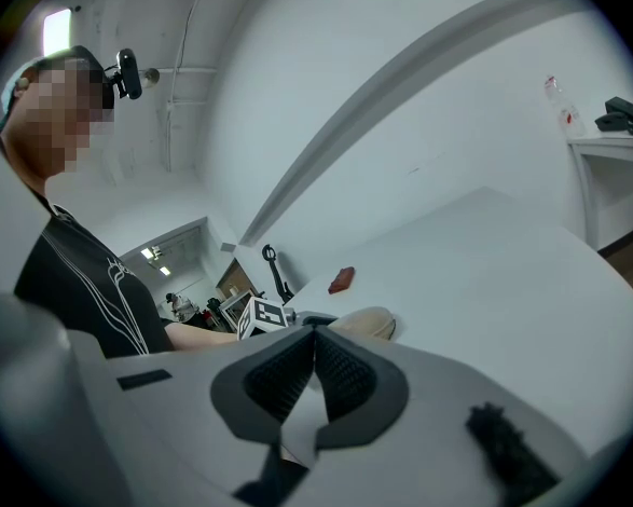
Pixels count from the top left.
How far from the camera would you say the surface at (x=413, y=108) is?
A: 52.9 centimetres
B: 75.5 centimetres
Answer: A
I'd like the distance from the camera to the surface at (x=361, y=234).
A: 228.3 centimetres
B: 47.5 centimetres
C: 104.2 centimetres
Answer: C
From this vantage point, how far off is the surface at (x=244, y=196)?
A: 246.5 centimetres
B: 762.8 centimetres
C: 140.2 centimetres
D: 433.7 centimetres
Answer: C
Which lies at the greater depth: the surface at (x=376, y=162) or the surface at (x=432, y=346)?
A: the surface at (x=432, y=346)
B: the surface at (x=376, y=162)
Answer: B
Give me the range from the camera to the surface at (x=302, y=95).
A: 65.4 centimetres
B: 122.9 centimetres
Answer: A
